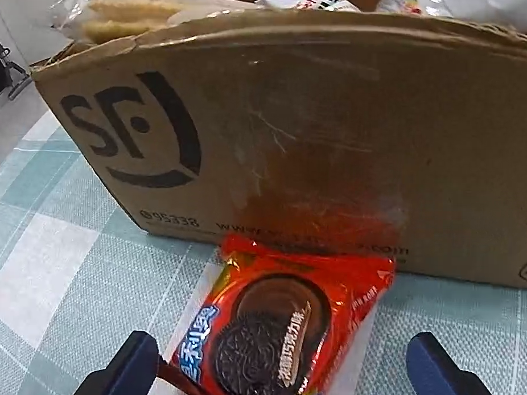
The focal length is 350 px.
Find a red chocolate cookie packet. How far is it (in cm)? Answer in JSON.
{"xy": [263, 348], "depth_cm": 11.4}
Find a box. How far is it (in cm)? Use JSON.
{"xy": [453, 148], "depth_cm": 8.3}
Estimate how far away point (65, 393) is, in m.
0.143
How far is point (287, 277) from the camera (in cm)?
12.7
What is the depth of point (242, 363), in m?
0.112
